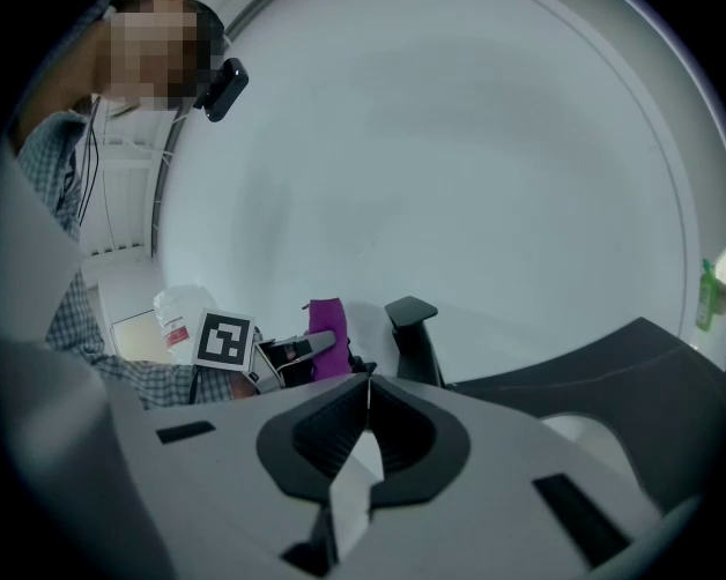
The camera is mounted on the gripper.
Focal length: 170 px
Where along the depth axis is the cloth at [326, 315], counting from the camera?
About 27.4cm.
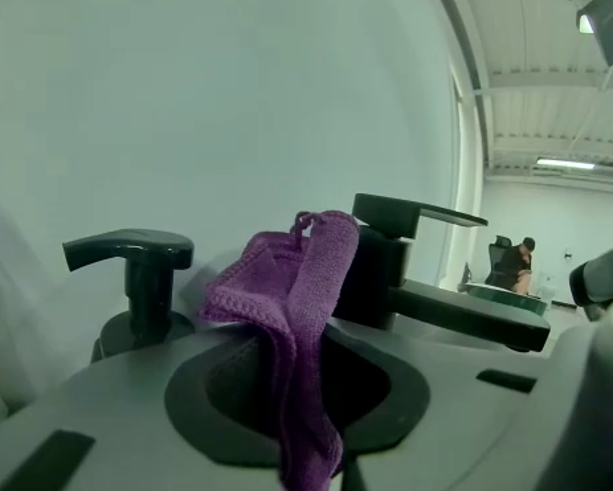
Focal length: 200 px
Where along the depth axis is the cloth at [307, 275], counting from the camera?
About 9.6cm.
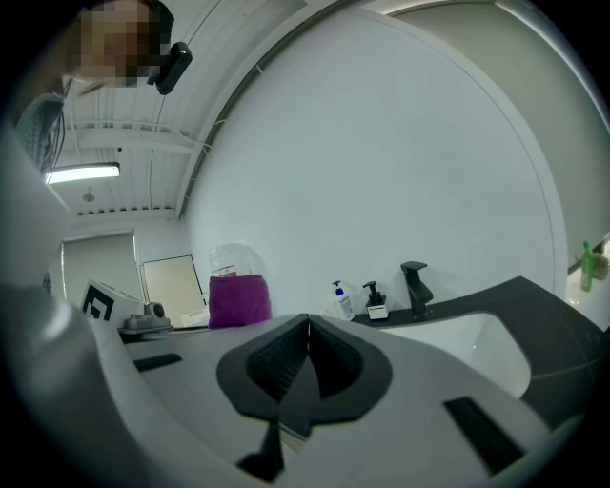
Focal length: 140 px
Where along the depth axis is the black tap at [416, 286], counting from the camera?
About 36.6cm.
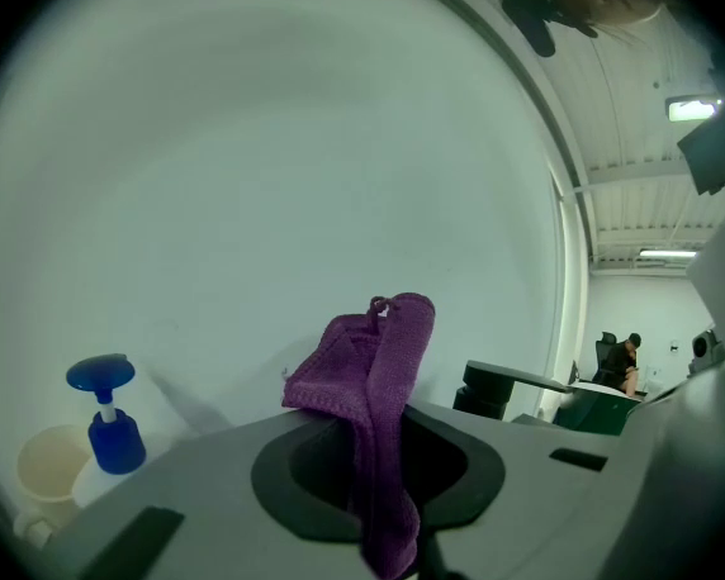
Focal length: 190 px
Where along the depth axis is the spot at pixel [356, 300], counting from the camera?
About 16.4cm.
